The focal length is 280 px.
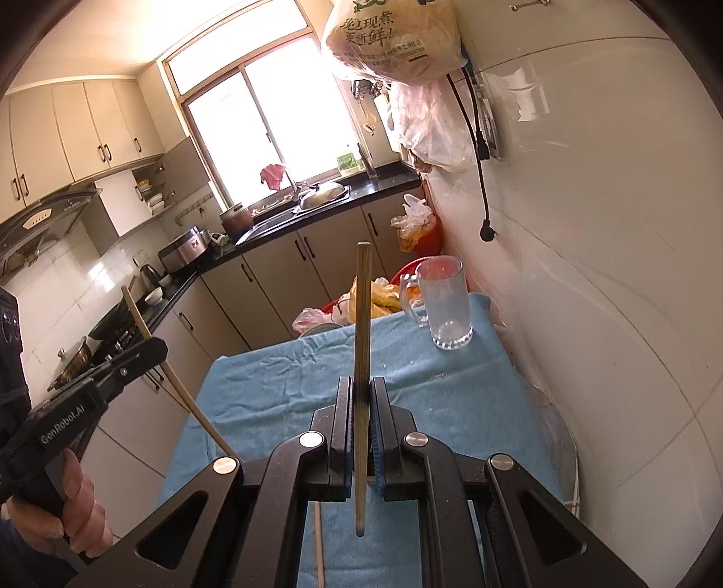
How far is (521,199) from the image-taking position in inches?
15.54

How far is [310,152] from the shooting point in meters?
1.71

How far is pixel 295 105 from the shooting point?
1.51 meters

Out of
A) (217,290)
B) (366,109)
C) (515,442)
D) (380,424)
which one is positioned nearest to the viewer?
(380,424)

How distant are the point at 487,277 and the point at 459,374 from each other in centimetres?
45.4

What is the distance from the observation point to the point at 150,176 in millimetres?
1579

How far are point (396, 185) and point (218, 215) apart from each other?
4.561 ft

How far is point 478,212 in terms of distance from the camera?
2.151 ft

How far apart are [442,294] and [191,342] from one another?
4.717 feet

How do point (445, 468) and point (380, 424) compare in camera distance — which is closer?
point (445, 468)

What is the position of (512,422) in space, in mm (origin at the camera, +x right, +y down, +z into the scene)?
(223, 156, 329)

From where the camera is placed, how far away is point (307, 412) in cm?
47.8

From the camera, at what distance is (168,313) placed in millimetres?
1241

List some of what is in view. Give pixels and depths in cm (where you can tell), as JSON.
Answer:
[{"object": "clear glass mug", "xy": [445, 303]}, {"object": "dangling black plug", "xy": [487, 233], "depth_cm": 57.5}, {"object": "white tiled wall", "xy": [610, 272]}]

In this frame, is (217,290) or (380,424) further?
(217,290)

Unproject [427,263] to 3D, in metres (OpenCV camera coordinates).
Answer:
(0.121, -0.083, 0.454)

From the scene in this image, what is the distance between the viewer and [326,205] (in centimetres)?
144.8

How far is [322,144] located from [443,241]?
1.13m
